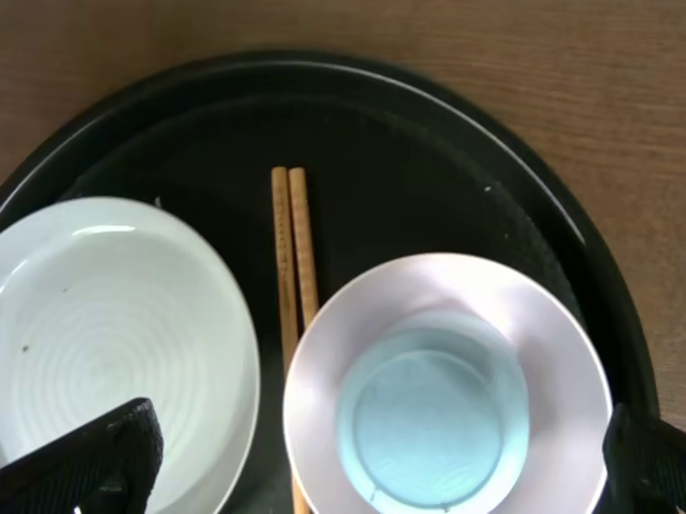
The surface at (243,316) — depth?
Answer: Around 23.0 centimeters.
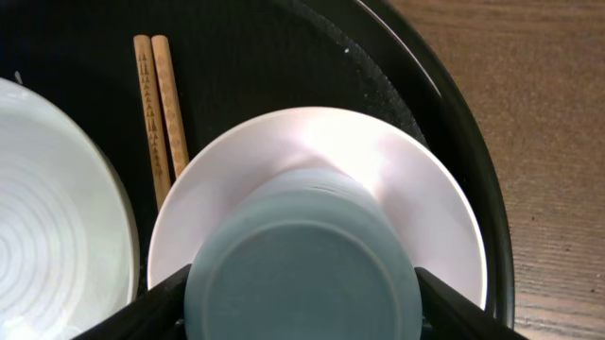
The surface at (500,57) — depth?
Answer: Around 16.2 centimeters.
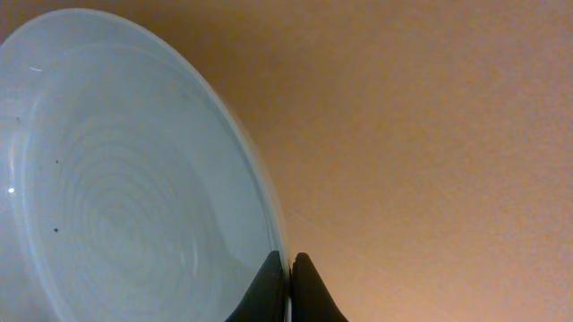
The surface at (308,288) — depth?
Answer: Around 6.8 centimeters.
